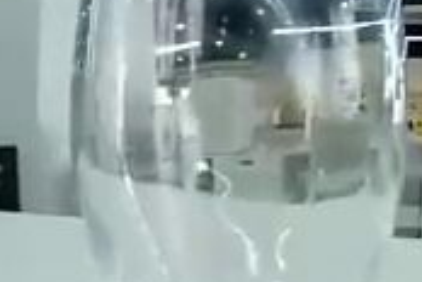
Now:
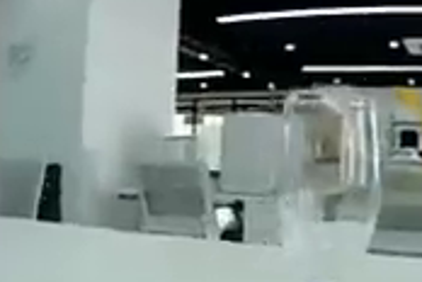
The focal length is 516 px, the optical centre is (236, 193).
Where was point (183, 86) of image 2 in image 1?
hidden
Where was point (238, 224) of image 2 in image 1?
hidden
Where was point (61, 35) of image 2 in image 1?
[12, 9]
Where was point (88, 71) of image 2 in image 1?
[40, 46]
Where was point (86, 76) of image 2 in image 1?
[38, 51]
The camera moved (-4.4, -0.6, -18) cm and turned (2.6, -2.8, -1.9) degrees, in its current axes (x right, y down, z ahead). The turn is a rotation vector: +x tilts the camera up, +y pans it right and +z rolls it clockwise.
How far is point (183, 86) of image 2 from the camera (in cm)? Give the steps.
Same point in image 1: hidden, so can't triangulate
Estimated depth ≈ 438.2 cm
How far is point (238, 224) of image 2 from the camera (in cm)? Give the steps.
Same point in image 1: hidden, so can't triangulate
Estimated depth ≈ 238.7 cm
